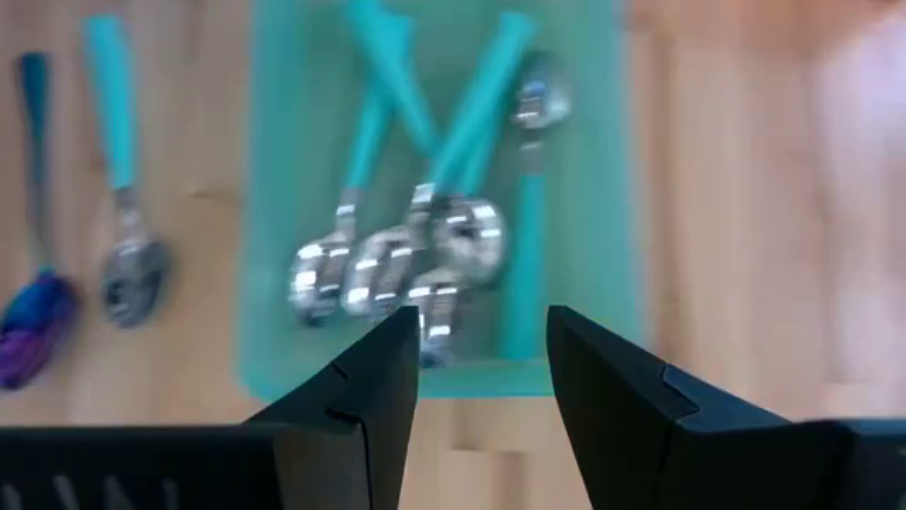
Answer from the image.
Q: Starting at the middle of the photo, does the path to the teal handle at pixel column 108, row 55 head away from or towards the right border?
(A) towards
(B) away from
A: B
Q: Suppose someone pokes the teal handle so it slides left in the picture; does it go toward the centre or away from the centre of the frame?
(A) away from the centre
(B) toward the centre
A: A
